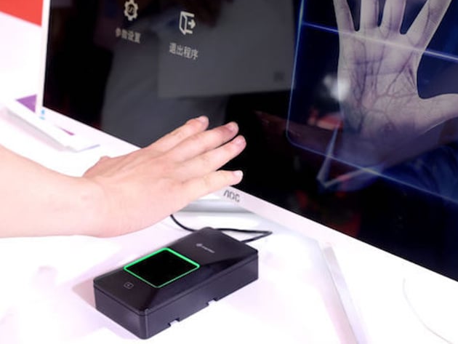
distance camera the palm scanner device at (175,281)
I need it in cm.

It's about 80.2 cm away.

